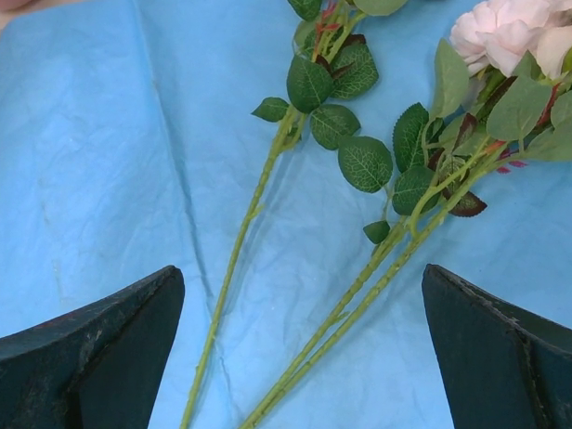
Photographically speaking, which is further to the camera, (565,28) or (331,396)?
(331,396)

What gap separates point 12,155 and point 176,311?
33.6 cm

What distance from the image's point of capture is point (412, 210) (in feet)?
0.789

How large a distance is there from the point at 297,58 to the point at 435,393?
233 mm

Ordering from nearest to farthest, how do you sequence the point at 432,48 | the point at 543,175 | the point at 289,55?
the point at 543,175
the point at 432,48
the point at 289,55

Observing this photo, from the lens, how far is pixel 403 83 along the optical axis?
0.284 m

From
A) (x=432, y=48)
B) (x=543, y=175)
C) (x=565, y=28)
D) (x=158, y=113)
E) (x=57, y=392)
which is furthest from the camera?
(x=158, y=113)

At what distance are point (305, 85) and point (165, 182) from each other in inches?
5.40

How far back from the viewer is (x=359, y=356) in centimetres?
26.2

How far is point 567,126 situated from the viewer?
0.649 feet

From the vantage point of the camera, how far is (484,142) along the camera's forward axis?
0.211m

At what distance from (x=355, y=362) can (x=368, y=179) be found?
0.122 metres

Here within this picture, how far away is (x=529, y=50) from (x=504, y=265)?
0.127 meters

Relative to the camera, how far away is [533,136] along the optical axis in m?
0.206

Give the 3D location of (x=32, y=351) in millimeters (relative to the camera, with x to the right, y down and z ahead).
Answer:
(-46, 25, 75)

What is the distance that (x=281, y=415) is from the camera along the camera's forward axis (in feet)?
0.890

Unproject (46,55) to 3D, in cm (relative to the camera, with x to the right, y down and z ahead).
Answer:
(-22.6, -15.1, 39.5)

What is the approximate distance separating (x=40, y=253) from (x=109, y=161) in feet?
0.325

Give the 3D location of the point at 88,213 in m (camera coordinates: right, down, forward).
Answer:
(-0.165, -0.001, 0.346)

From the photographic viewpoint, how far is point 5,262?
36.6 centimetres

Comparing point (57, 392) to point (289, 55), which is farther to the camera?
point (289, 55)

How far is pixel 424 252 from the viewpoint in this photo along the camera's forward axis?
26.0cm

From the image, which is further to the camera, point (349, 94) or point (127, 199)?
point (127, 199)
